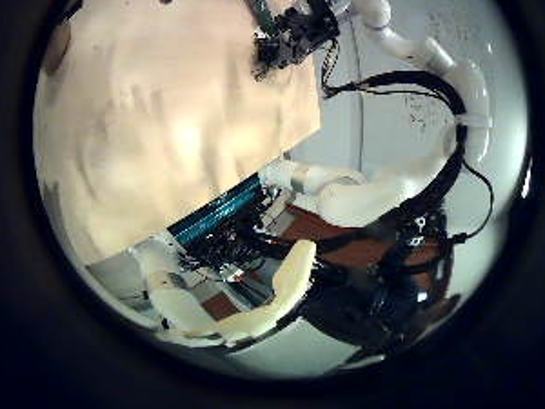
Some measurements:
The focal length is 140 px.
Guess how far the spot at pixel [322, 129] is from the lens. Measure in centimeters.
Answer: 103.7 centimeters.
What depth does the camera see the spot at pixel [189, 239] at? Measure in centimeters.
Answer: 40.5 centimeters.
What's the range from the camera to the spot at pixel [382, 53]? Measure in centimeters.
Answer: 32.1 centimeters.
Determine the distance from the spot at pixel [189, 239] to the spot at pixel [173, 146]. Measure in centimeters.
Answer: 28.4 centimeters.
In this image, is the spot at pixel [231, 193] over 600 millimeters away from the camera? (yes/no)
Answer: No.
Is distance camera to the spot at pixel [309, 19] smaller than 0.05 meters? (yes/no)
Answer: No.
